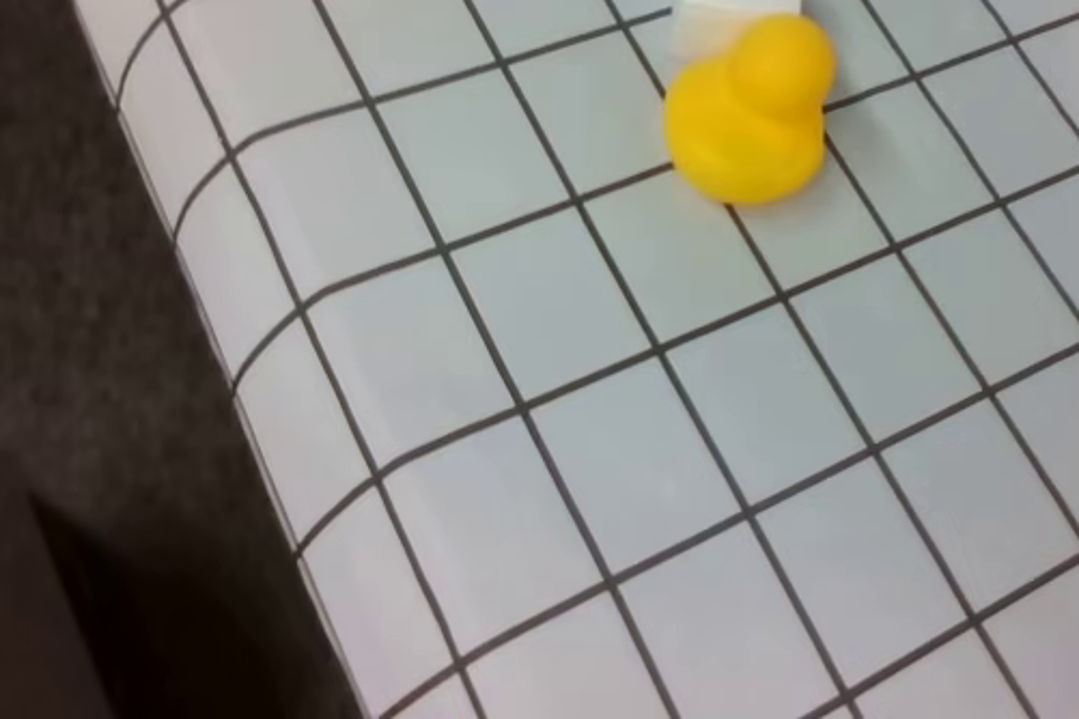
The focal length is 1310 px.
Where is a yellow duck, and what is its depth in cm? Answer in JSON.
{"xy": [744, 110], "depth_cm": 34.7}
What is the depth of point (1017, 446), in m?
0.35
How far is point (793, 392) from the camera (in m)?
0.34
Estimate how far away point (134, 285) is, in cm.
103.1
